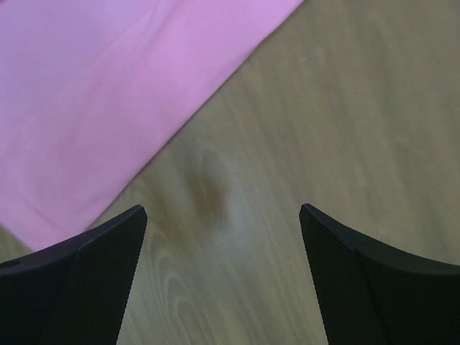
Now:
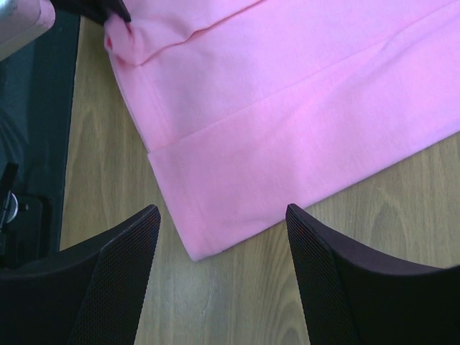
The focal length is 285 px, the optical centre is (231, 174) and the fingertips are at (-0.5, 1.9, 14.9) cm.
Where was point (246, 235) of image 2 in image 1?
[93, 218]
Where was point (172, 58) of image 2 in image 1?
out of view
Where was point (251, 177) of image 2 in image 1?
[77, 165]
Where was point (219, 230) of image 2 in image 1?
[67, 223]
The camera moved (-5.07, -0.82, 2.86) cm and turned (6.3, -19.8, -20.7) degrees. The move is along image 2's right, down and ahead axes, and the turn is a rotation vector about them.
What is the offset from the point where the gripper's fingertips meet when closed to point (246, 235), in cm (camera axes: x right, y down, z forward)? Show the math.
Same point in image 1: (93, 218)
Lens distortion: small
Corrected for the turn = (93, 218) rotated by (-6.3, 19.8, 20.7) degrees = (187, 213)
Parallax in x = 187 - 246 = -59 px
Pixels from centre = 187 - 231 = -44 px
Depth = (focal length × move right - pixels from centre × move ahead) / parallax = (285 × (-5.07) - (-44) × 2.86) / (-59) = (-1444.95 - (-125.84)) / (-59) = -1319.11 / (-59) = 22.4 cm
Right of the camera = (x - centre x) × depth / focal length = (246 - 231) × 22.4 / 285 = 1.2 cm
Down from the camera = (y - centre y) × depth / focal length = (235 - 174) × 22.4 / 285 = 4.8 cm
Offset = (right, down, depth) - fingertips = (1.2, 4.8, 22.4) - (-0.5, 1.9, 14.9) = (1.7, 2.9, 7.5) cm
Would the fingertips close on that exact spot? no
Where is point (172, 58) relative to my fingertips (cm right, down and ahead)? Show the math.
Same point in image 1: out of view, so can't triangulate
Depth by eye ≈ 23.4 cm
Right of the camera = (x - centre x) × depth / focal length = (172 - 231) × 23.4 / 285 = -4.8 cm
Down from the camera = (y - centre y) × depth / focal length = (58 - 174) × 23.4 / 285 = -9.5 cm
Offset = (right, down, depth) - fingertips = (-4.8, -9.5, 23.4) - (-0.5, 1.9, 14.9) = (-4.3, -11.4, 8.5) cm
Would the fingertips close on that exact spot? no
